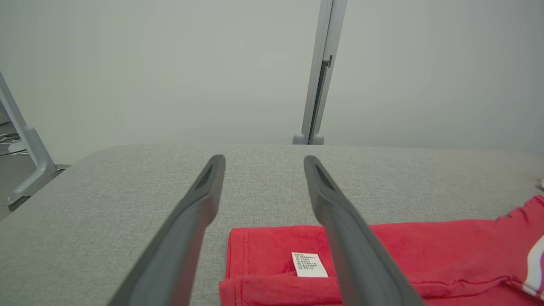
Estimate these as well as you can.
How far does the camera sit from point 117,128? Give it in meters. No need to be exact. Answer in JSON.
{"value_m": 0.73}

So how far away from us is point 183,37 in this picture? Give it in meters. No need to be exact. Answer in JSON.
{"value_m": 0.59}

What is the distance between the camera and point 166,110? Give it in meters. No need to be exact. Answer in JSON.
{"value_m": 0.70}

